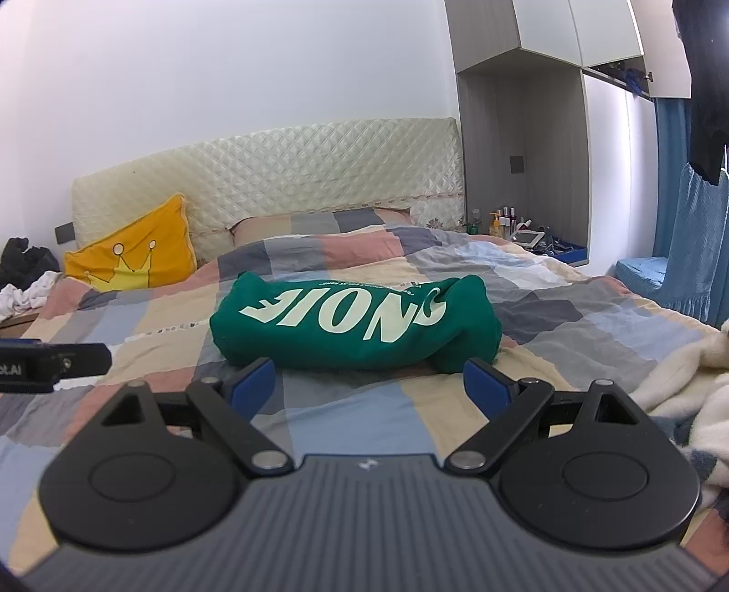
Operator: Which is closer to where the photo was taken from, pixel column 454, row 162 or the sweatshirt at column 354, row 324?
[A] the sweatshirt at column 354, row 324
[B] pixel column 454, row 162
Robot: A
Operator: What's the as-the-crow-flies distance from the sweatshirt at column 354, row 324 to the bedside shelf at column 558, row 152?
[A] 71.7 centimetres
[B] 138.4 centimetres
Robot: B
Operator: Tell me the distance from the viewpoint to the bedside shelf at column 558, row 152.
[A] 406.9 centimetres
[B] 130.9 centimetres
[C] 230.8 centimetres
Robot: B
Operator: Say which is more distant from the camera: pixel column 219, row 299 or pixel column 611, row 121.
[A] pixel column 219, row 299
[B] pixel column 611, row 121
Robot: B
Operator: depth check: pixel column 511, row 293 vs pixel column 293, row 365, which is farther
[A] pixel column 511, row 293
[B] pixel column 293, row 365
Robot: A
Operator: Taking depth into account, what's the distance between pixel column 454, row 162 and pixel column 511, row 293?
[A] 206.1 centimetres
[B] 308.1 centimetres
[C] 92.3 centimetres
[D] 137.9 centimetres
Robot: C
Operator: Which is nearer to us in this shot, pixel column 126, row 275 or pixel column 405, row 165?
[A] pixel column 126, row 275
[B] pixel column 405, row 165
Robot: A
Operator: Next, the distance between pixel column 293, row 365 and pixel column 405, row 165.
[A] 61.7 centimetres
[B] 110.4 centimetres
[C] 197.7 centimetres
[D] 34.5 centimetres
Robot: B
